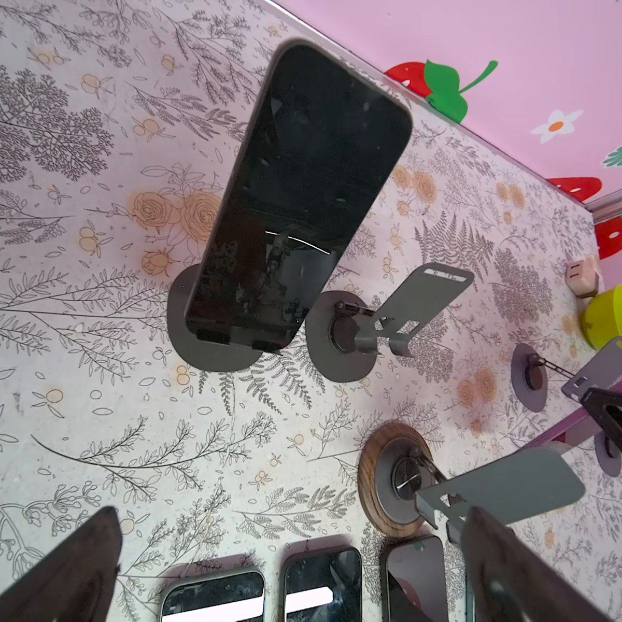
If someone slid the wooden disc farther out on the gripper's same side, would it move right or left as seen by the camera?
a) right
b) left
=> a
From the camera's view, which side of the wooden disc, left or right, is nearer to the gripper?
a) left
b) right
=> a
